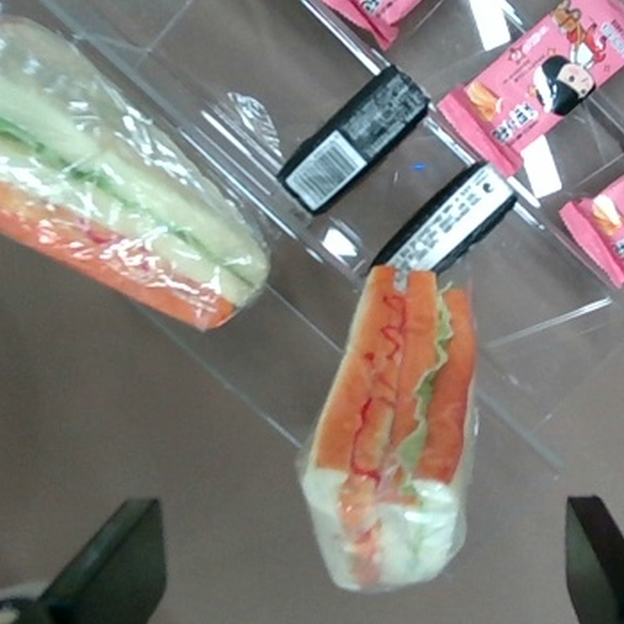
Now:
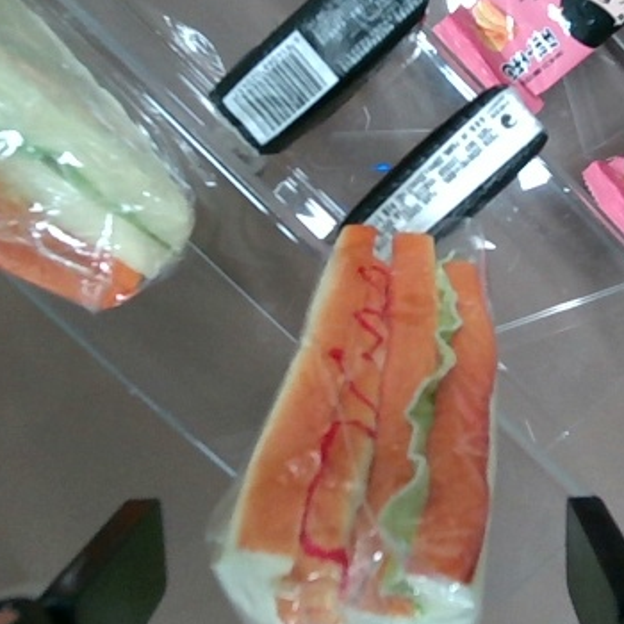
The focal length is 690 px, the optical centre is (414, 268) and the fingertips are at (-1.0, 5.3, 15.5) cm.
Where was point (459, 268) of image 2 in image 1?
[453, 295]
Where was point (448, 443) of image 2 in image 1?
[440, 410]
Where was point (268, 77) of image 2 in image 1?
[317, 163]
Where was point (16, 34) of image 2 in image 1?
[160, 156]
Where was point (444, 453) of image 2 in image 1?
[437, 415]
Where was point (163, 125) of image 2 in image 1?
[244, 199]
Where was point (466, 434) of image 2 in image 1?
[452, 404]
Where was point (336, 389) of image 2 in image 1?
[369, 378]
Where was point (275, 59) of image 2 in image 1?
[321, 151]
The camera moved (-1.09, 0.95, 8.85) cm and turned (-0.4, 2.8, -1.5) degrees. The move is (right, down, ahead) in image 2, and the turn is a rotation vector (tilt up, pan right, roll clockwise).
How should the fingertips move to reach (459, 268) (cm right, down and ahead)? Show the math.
Same point in image 1: (453, 295)
Lens distortion: small
Corrected for the turn = (453, 295) rotated by (0.4, -2.8, 1.5) degrees = (419, 291)
Shift in x = 419 - 459 = -40 px
Pixels from centre = 419 - 414 = 5 px
Depth = (focal length * move right - pixels from centre * move ahead) / shift = (690 * (-1.09) - 5 * 8.85) / (-40) = (-752.1 - 44.25) / (-40) = -796.35 / (-40) = 19.9 cm
Right of the camera = (x - centre x) * depth / focal length = (459 - 414) * 19.9 / 690 = 1.3 cm
Down from the camera = (y - centre y) * depth / focal length = (268 - 268) * 19.9 / 690 = 0.0 cm
Offset = (right, down, depth) - fingertips = (1.3, 0.0, 19.9) - (-1.0, 5.3, 15.5) = (2.3, -5.3, 4.4) cm
Between the fingers? no
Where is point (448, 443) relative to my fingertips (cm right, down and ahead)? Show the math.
Same point in image 1: (440, 410)
Lens distortion: small
Corrected for the turn = (440, 410) rotated by (0.4, -2.8, 1.5) degrees = (403, 405)
Shift in x = 403 - 448 = -45 px
Pixels from centre = 403 - 414 = -11 px
Depth = (focal length * move right - pixels from centre * move ahead) / shift = (690 * (-1.09) - (-11) * 8.85) / (-45) = (-752.1 - (-97.35)) / (-45) = -654.75 / (-45) = 14.6 cm
Right of the camera = (x - centre x) * depth / focal length = (448 - 414) * 14.6 / 690 = 0.7 cm
Down from the camera = (y - centre y) * depth / focal length = (443 - 268) * 14.6 / 690 = 3.7 cm
Offset = (right, down, depth) - fingertips = (0.7, 3.7, 14.6) - (-1.0, 5.3, 15.5) = (1.7, -1.6, -0.9) cm
Between the fingers? maybe
